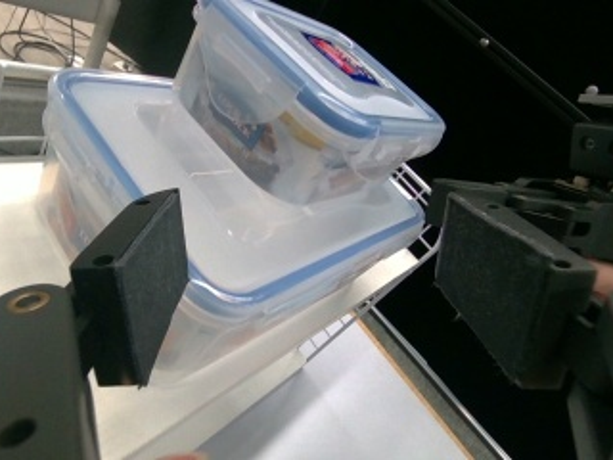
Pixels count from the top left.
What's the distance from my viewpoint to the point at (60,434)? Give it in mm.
44 mm
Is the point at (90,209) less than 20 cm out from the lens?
yes
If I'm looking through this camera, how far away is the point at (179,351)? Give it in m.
0.146 m
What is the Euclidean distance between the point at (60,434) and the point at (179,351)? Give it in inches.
4.1 in
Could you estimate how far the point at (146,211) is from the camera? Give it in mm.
89 mm
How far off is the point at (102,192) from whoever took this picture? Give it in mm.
142 mm
